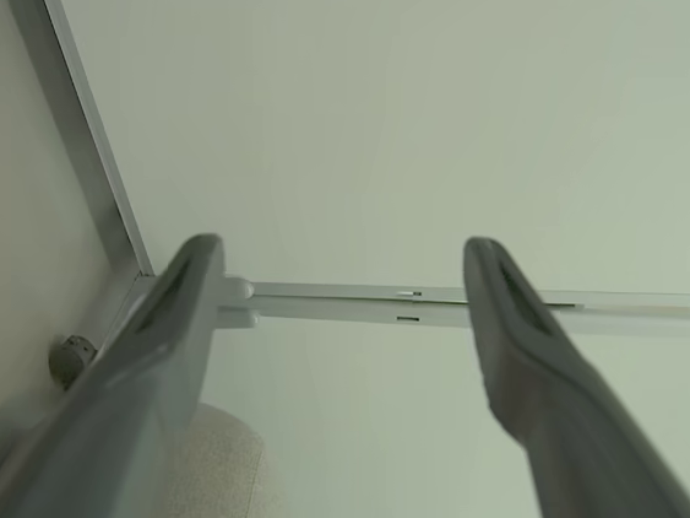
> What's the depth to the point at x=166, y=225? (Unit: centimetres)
It's 87.2 centimetres away.
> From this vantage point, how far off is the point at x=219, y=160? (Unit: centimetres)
78.5 centimetres or so.
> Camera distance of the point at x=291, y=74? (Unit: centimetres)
Depth: 69.6 centimetres.
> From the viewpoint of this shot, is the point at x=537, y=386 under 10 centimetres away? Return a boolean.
true
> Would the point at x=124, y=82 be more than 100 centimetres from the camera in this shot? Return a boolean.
false
